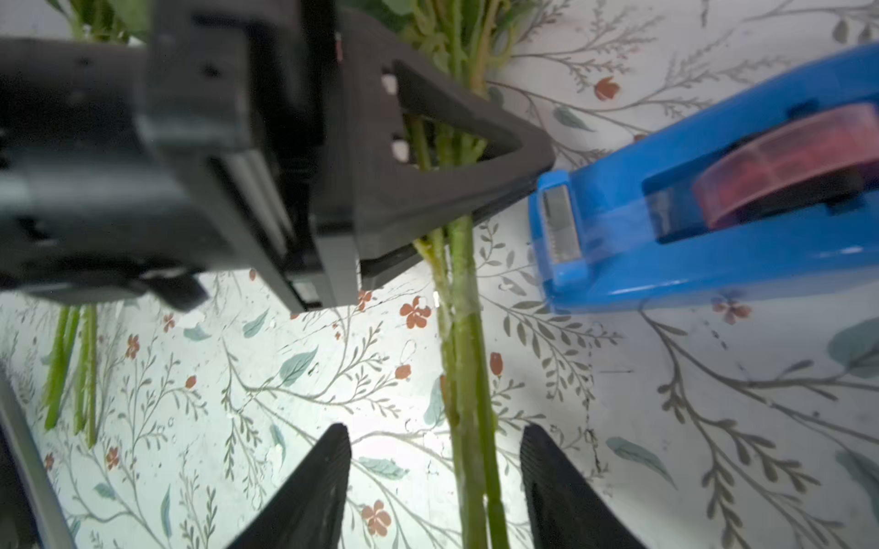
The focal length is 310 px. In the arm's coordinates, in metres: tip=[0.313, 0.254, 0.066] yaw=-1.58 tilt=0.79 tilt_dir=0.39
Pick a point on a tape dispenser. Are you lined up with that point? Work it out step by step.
Tape dispenser: at (665, 238)
Where the gripper would land if lowered straight down: (439, 442)
Error right in the picture ≈ 0.072 m
Error up in the picture ≈ 0.061 m
Picture right, in the arm's axes = (cos(yaw), sin(yaw)) = (cos(-1.58), sin(-1.58)) = (-0.009, -1.000)
Picture up, in the arm's axes = (-sin(yaw), cos(yaw)) = (1.000, -0.009)
Move = error right × picture right + error up × picture up = 0.072 × (-0.009, -1.000) + 0.061 × (1.000, -0.009) = (0.060, -0.073) m
New position = tip + move = (0.313, 0.254) + (0.060, -0.073) = (0.373, 0.181) m
Distance to move = √(0.060² + (-0.073)²) = 0.094 m
Lined up (within 0.02 m)? 0.094 ≥ 0.02, so no
